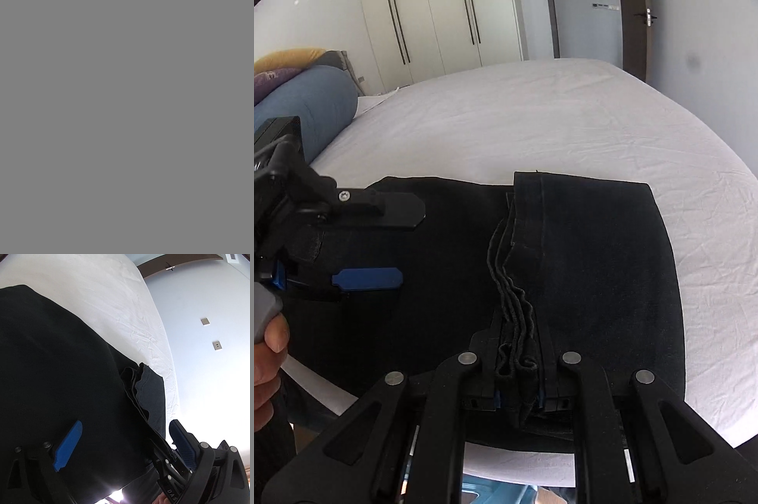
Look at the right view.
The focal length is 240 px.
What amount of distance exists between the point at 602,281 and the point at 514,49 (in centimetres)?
258.1

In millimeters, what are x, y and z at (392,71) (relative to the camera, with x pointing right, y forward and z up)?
(-1365, 1947, 2074)

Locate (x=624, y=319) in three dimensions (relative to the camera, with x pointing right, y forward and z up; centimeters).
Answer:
(6.1, 10.9, -3.5)

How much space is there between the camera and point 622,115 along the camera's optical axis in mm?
290

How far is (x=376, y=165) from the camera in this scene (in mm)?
328

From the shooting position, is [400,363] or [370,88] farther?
[370,88]

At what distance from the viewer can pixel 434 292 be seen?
145 mm

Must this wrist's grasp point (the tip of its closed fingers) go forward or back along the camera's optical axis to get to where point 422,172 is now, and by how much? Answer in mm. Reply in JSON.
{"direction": "forward", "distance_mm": 143}

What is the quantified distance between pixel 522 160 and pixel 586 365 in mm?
219

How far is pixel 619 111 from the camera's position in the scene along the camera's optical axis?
0.302 metres

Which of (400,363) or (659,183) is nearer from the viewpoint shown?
(400,363)

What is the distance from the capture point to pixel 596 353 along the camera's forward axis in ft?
0.334

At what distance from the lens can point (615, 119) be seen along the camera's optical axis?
0.925 ft

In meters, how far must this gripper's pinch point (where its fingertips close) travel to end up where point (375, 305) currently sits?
0.102

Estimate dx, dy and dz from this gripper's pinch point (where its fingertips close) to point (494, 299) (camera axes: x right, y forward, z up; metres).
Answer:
(-0.016, 0.009, 0.009)

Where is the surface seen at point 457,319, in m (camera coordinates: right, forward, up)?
(-0.028, 0.132, -0.039)

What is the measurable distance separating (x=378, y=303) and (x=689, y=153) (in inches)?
13.49

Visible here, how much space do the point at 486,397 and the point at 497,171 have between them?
0.702 ft

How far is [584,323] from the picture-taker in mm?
111

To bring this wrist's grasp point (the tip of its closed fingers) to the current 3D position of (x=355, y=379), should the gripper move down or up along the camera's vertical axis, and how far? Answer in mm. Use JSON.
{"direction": "down", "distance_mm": 50}

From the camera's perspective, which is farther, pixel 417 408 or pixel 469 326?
pixel 469 326

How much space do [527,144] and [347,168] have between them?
0.344m

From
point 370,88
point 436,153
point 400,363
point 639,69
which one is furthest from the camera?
point 370,88

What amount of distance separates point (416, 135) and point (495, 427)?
433 mm

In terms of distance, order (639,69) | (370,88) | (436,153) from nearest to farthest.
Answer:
1. (436,153)
2. (639,69)
3. (370,88)

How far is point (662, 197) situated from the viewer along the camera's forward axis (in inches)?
6.63

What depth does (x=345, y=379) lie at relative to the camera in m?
0.124
